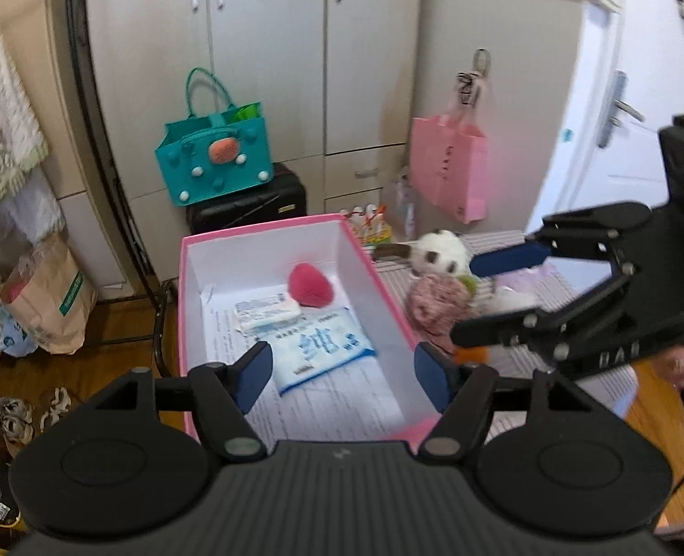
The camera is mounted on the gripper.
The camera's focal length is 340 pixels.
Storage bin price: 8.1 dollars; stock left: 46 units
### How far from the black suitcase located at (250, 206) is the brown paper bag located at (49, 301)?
I get 74.9cm.

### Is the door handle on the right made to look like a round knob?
No, it is a lever handle.

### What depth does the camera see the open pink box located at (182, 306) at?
Approximately 31.2cm.

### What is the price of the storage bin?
8.1 dollars

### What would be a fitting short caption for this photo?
Robot gripper above an open box

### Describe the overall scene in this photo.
A black gripper reaches over an open, pink-edged box holding a couple of packs and a fuzzy pink item. Soft toys lie on a striped surface to the right, and a teal bag sits on a black case in front of pale cabinets. A pink bag hangs on the wall near a white door, and a paper bag and shoes are on the wooden floor at the left.

